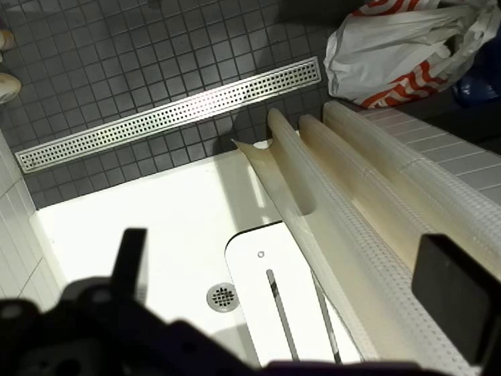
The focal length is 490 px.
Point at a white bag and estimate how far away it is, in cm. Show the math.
Position in the image: (405, 43)
Edge pixels: (325, 66), (500, 22)
Size in the image = sqrt((500 - 325)^2 + (66 - 22)^2) = 180 px
Physical size ≈ 49.0 cm
Distance = focal length * physical size / size in the image = 490 * 49.0 / 180 = 133.4 cm
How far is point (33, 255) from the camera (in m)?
1.596
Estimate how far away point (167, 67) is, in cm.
155.3
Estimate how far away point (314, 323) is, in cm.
116.1
